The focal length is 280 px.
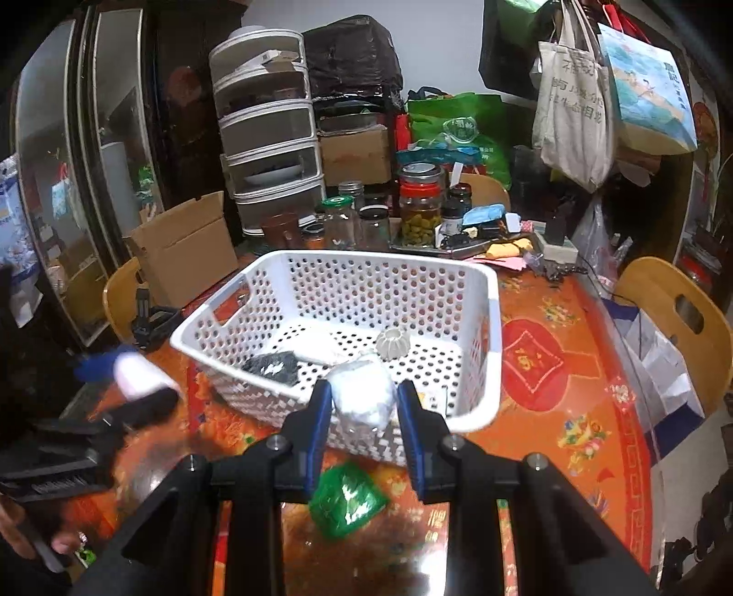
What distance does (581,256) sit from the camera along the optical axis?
0.595 meters

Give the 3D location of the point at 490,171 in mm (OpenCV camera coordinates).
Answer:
(462, -518, 846)

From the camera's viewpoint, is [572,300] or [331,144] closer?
[572,300]

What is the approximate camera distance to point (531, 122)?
2.668ft

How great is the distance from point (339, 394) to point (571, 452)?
0.924 ft

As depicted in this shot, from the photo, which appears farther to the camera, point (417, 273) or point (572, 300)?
point (572, 300)

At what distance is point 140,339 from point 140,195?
1609mm

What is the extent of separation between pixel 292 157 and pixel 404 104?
742 millimetres

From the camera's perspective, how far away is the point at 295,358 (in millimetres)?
335

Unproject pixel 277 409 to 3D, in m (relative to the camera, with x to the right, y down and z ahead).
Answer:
(-0.073, 0.082, 0.226)

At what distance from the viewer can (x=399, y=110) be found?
2.889ft

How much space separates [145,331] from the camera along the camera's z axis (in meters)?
0.405

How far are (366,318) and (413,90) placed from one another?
118.1cm

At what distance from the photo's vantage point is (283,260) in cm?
38.1

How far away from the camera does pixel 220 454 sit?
267 mm

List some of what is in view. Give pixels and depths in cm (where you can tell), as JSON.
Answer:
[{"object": "round table", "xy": [572, 412], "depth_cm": 25.3}, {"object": "white perforated basket", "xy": [481, 348]}, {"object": "white wad", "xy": [364, 389], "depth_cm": 11.6}, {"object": "cardboard box", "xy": [183, 247], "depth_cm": 48.9}, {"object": "green packet", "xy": [348, 499], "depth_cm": 21.3}]

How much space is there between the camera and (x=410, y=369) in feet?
1.098

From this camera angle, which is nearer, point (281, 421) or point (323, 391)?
point (323, 391)
